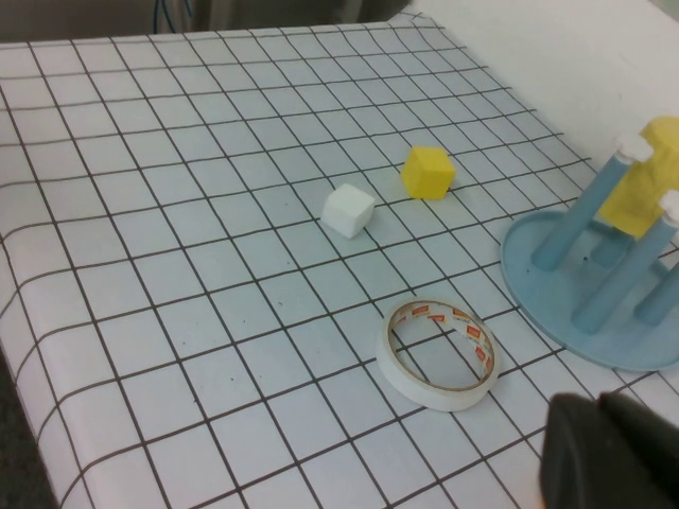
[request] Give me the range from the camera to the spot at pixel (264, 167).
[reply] About 57.5 cm
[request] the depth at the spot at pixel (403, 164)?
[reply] About 63.0 cm
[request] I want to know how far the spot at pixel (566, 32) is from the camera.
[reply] About 74.7 cm
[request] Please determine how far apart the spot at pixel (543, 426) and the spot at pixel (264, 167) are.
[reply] About 31.5 cm
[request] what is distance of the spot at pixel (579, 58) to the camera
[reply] About 74.0 cm
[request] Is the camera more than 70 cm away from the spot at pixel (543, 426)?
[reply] No
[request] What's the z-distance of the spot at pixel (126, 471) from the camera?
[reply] About 36.3 cm
